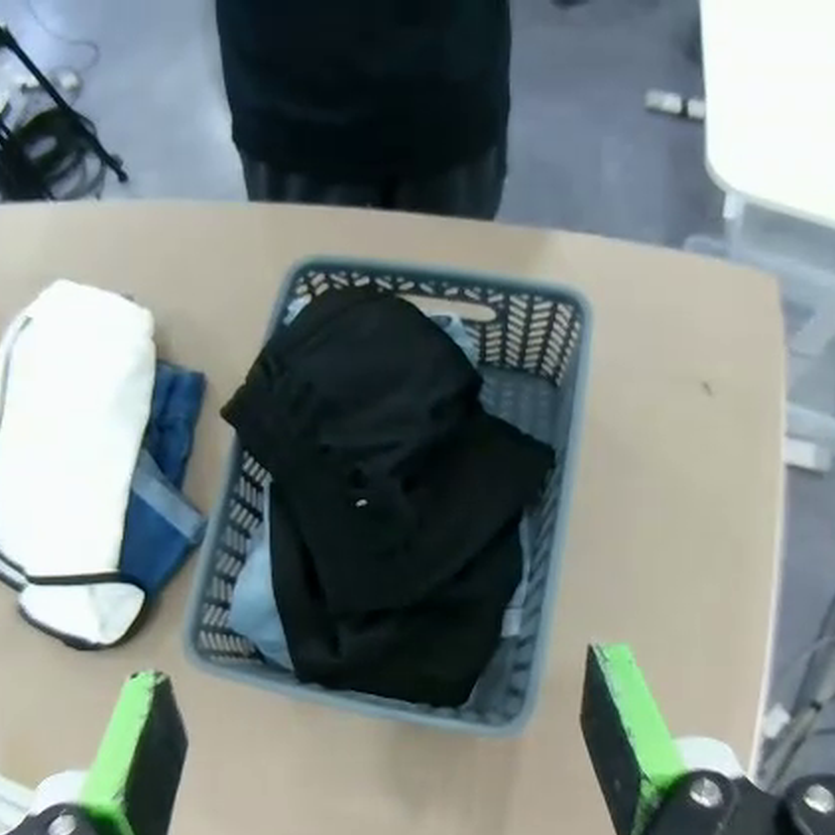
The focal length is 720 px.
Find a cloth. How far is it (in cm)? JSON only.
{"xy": [403, 486], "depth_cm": 42.1}
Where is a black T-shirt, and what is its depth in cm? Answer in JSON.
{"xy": [350, 90], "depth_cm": 67.0}
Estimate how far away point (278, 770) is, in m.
0.524
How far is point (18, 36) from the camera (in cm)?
221.4
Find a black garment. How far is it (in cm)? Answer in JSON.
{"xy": [469, 189], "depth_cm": 86.7}
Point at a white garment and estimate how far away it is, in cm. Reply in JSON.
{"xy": [42, 457], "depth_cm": 54.1}
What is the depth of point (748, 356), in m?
0.588
